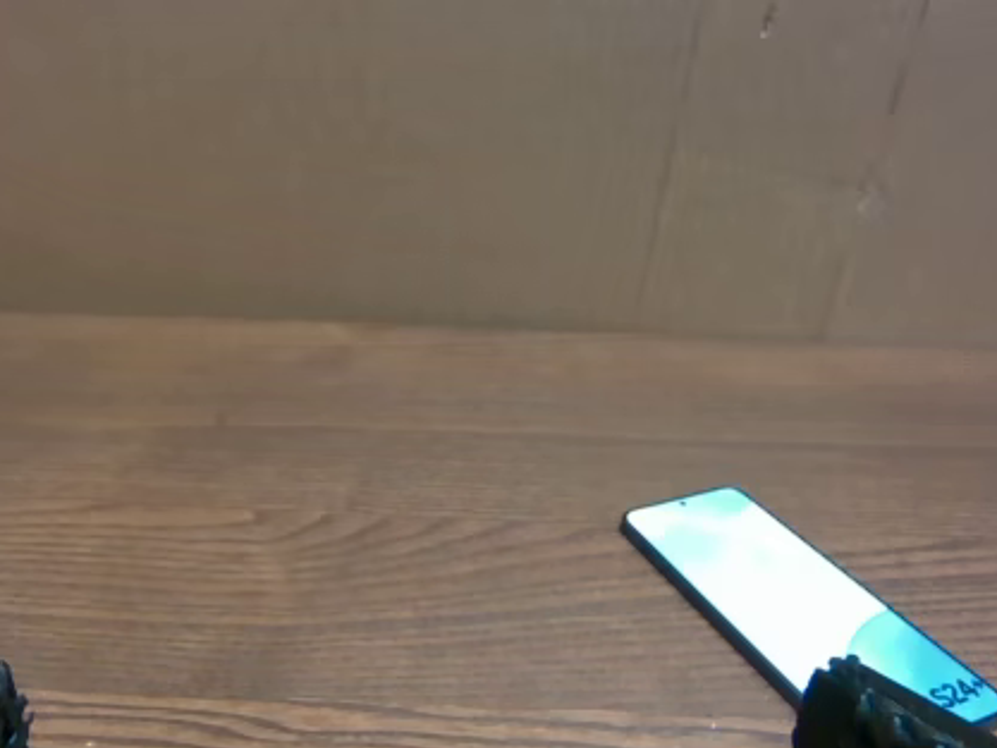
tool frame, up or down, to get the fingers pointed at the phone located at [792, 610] Shift down.
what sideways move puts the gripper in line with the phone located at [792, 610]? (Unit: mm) Maybe 171 mm right.
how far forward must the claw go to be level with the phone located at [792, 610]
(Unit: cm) 19.7 cm forward.
